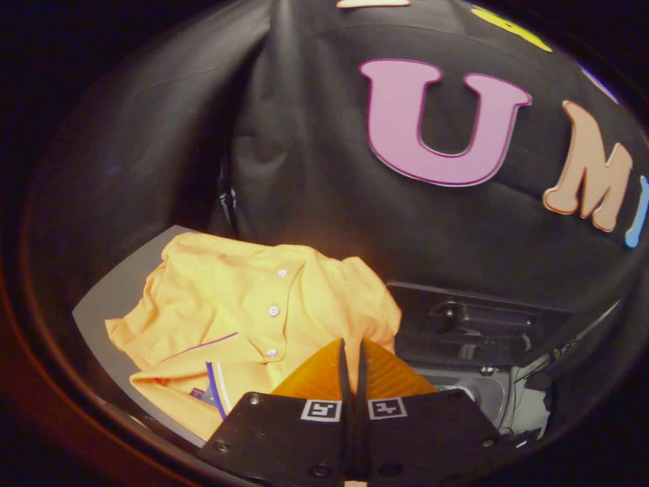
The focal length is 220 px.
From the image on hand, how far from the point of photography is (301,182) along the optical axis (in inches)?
19.23

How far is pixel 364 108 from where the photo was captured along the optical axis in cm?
34.0

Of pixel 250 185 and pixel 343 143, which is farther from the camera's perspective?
pixel 250 185

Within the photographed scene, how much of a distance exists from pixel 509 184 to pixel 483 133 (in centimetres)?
12.3

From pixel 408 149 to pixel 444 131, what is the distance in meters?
0.08

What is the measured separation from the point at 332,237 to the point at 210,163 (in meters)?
0.36

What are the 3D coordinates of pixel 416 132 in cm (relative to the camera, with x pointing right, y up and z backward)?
(15.3, 22.9, -32.3)

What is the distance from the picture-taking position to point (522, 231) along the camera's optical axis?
0.32 m

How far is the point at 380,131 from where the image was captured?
1.141 feet

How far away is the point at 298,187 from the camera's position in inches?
19.57

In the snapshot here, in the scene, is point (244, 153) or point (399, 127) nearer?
point (399, 127)

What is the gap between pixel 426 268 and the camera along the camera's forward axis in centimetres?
48.2

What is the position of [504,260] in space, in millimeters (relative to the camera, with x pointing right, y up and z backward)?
(402, -41, -378)

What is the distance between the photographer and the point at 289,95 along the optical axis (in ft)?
1.22

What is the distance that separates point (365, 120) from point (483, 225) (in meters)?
0.34

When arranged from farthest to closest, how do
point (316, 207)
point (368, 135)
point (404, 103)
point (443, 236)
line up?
point (316, 207), point (443, 236), point (368, 135), point (404, 103)

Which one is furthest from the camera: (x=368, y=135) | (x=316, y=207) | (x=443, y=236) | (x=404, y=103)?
(x=316, y=207)

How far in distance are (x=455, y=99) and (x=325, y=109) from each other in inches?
9.87

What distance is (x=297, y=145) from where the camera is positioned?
0.44 meters

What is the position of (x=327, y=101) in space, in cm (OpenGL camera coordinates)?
(-0.7, 32.8, -35.8)

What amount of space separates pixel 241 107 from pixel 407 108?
0.36 m

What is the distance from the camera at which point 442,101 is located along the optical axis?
262mm

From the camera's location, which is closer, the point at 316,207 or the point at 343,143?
the point at 343,143
